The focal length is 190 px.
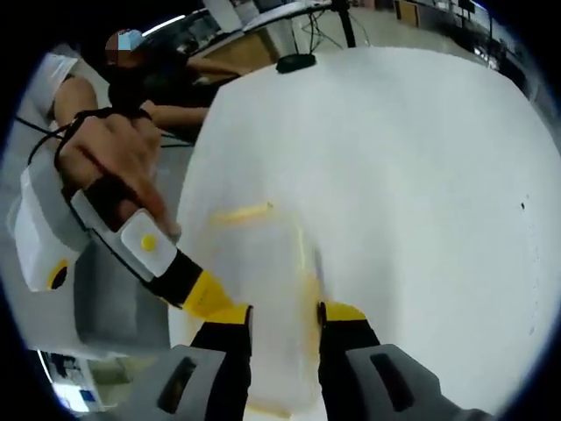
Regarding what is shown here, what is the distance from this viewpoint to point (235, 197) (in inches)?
10.33

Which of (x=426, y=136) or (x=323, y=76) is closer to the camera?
(x=426, y=136)

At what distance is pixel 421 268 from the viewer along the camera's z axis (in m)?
0.148

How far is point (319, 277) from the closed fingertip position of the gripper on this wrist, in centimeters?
6.4

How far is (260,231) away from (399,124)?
25.0cm

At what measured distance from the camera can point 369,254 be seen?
0.174 metres

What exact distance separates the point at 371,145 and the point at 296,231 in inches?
5.93

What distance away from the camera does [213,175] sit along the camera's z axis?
29.8 centimetres

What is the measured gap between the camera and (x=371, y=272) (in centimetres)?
16.8

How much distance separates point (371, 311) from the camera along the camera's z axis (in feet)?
0.505

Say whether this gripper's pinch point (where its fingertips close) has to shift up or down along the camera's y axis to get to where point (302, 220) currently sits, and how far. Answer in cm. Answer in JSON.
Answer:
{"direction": "up", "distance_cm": 5.0}

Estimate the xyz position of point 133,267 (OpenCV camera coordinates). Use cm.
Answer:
(-6.8, 2.4, 6.2)

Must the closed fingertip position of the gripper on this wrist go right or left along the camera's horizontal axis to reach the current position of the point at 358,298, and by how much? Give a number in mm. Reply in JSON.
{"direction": "right", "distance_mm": 64}

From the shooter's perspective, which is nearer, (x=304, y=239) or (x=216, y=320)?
(x=216, y=320)

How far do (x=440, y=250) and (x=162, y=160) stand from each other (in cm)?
48.3

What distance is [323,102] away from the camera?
0.269 metres

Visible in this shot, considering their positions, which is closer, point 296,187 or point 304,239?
point 304,239

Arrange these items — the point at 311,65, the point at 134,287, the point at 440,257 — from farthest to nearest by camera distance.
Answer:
the point at 311,65, the point at 134,287, the point at 440,257

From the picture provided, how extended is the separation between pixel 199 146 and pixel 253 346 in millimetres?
383

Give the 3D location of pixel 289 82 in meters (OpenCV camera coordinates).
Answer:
(0.014, -0.291, 0.327)

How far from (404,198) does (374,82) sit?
0.247 m

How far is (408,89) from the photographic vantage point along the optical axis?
0.220 m

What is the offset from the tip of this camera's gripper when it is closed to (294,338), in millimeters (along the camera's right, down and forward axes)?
(0, 78, 43)

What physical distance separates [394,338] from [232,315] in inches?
6.45

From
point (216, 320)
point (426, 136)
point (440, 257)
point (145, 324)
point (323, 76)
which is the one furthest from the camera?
point (323, 76)

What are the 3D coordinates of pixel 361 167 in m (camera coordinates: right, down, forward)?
(0.096, -0.059, 0.208)

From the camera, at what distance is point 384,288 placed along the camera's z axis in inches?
6.19
